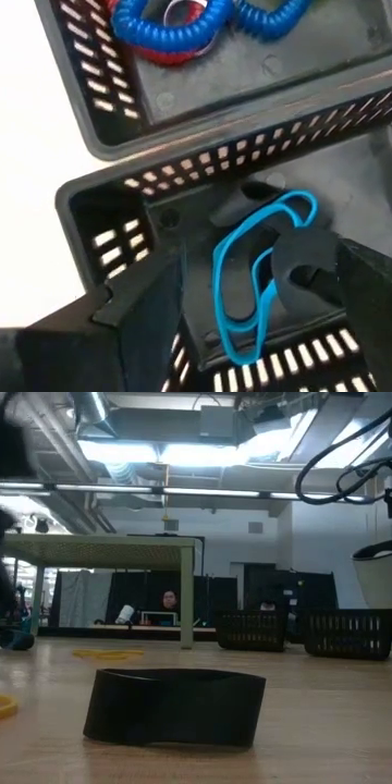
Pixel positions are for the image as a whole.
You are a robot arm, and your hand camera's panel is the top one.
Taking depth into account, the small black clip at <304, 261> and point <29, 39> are 0.158 meters apart.
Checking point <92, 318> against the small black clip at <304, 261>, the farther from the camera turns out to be the small black clip at <304, 261>.
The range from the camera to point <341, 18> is 0.159 meters.
